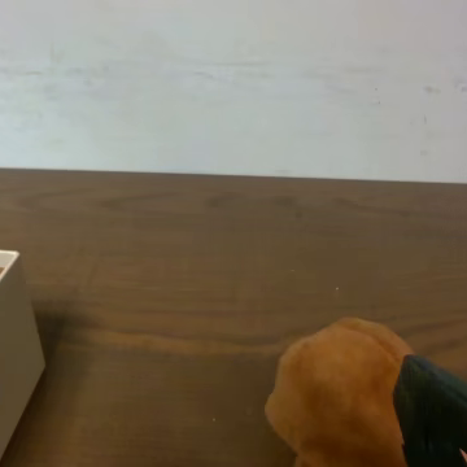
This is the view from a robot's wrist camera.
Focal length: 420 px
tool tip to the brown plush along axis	8.1 cm
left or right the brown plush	Right
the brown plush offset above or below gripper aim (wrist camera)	9.5 cm down
